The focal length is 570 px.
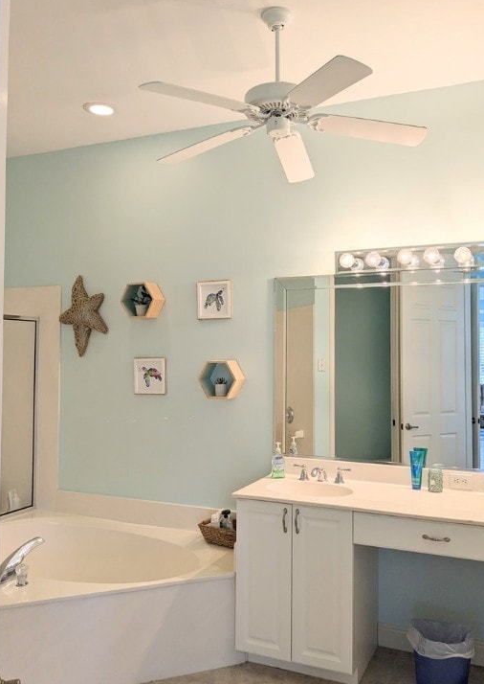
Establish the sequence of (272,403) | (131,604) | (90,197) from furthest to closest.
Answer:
(90,197)
(272,403)
(131,604)

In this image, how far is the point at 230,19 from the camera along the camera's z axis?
227 cm

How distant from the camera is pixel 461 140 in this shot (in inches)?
111

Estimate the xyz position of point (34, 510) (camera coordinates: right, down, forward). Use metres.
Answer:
(-1.38, 1.12, 3.81)

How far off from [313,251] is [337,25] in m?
1.14

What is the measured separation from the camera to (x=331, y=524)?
8.15 ft

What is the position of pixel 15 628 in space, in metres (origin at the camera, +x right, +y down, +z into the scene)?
(-0.96, 1.22, 2.42)

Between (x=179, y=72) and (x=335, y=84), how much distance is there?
1.17 meters

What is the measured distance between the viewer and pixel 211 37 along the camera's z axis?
239cm

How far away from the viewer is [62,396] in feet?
12.5

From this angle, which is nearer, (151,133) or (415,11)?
(415,11)

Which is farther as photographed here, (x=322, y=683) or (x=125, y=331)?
(x=125, y=331)

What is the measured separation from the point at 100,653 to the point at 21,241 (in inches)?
106

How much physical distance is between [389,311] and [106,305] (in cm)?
181

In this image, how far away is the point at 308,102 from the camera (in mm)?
1931

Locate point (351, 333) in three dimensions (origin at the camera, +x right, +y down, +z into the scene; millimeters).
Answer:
(582, -43, 3023)

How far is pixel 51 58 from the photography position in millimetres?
2590

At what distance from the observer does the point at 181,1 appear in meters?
2.16

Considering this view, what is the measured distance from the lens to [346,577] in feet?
8.04

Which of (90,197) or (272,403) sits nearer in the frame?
(272,403)

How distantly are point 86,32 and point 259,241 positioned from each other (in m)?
1.36

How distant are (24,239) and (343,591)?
9.99 ft

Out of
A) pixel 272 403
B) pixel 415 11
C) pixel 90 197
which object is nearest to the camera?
pixel 415 11
